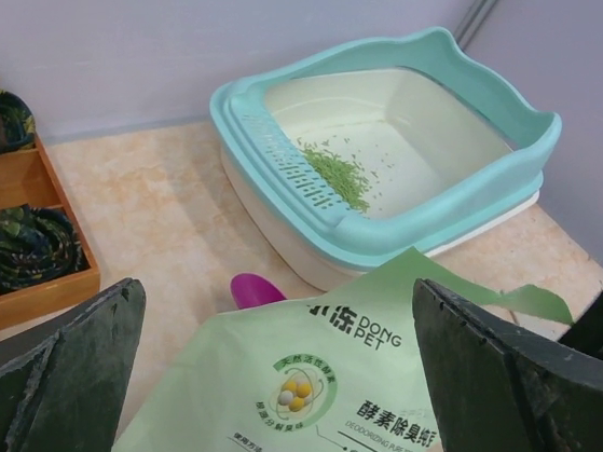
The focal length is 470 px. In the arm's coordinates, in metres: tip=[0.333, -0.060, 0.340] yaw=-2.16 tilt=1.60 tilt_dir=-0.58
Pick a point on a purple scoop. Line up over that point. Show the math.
Purple scoop: at (255, 292)
Going straight down, the gripper lands at: (206, 450)
Error right in the image ≈ 0.045 m
Error up in the image ≈ 0.189 m
Image right, in the arm's axes = (cos(yaw), sin(yaw)) = (cos(-2.16), sin(-2.16)) = (-0.556, -0.831)
Image up, in the arm's axes = (-sin(yaw), cos(yaw)) = (0.831, -0.556)
Move = error right × image right + error up × image up = 0.045 × (-0.556, -0.831) + 0.189 × (0.831, -0.556) = (0.132, -0.142) m
Target = tip + move = (0.333, -0.060) + (0.132, -0.142) = (0.465, -0.202) m
Length of the move = √(0.132² + (-0.142)²) = 0.194 m
Lined up to begin with (within 0.02 m)? 0.194 ≥ 0.02, so no
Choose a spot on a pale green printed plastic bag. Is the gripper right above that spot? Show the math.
Pale green printed plastic bag: at (287, 406)
Going straight down, the gripper lands at: (206, 450)
Error right in the image ≈ 0.039 m
Error up in the image ≈ 0.017 m
Image right, in the arm's axes = (cos(yaw), sin(yaw)) = (cos(-2.16), sin(-2.16)) = (-0.556, -0.831)
Image up, in the arm's axes = (-sin(yaw), cos(yaw)) = (0.831, -0.556)
Move = error right × image right + error up × image up = 0.039 × (-0.556, -0.831) + 0.017 × (0.831, -0.556) = (-0.008, -0.042) m
Target = tip + move = (0.333, -0.060) + (-0.008, -0.042) = (0.325, -0.102) m
Length of the move = √((-0.008)² + (-0.042)²) = 0.043 m
Lined up (within 0.02 m)? 0.043 ≥ 0.02, so no
